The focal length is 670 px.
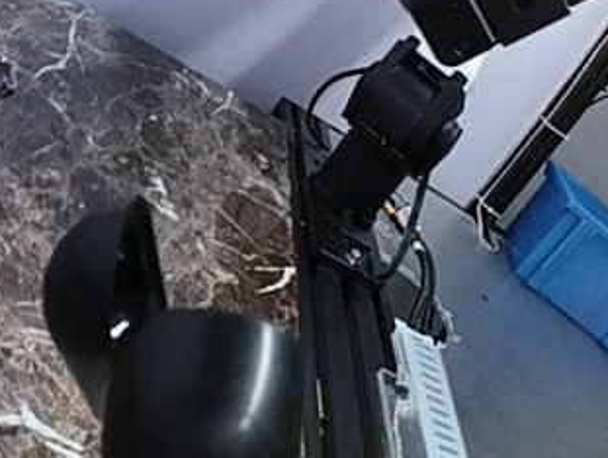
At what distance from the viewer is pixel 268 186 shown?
544 mm

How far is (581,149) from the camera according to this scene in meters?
1.007

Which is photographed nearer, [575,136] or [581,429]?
[581,429]

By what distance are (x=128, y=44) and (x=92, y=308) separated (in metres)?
0.574

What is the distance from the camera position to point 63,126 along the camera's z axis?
42.0 centimetres

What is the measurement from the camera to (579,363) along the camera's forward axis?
26.65 inches

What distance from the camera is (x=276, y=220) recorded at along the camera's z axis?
0.507 m

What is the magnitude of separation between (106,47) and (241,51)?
0.636 ft

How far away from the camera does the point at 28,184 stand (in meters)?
0.349

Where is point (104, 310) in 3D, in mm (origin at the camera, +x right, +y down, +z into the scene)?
(-24, 10, 77)

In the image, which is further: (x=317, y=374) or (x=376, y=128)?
(x=376, y=128)

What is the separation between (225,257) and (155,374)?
0.354m

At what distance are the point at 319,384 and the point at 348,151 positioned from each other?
0.221m

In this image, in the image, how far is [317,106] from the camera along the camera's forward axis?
29.82 inches

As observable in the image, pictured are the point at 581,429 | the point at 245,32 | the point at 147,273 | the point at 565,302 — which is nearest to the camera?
the point at 147,273

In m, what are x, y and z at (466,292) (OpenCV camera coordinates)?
(0.154, 0.061, 0.625)

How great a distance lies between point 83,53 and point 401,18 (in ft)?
1.168

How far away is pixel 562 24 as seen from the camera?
0.730m

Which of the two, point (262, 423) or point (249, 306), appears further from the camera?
point (249, 306)

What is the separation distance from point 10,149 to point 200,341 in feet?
1.104

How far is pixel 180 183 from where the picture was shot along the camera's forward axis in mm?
461

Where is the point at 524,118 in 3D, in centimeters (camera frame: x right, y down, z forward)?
(27.2, -12.8, 78.6)

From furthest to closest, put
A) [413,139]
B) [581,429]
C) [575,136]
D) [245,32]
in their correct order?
[575,136] > [245,32] > [581,429] > [413,139]
